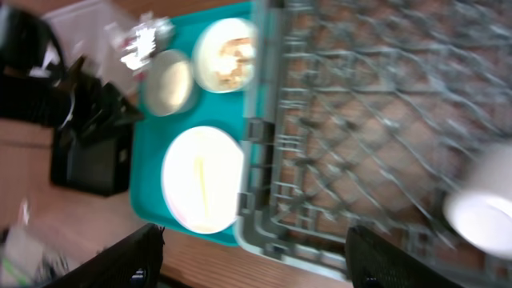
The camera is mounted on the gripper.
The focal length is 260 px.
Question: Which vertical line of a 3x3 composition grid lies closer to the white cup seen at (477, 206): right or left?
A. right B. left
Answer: A.

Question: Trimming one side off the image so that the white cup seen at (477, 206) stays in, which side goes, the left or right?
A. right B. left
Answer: B.

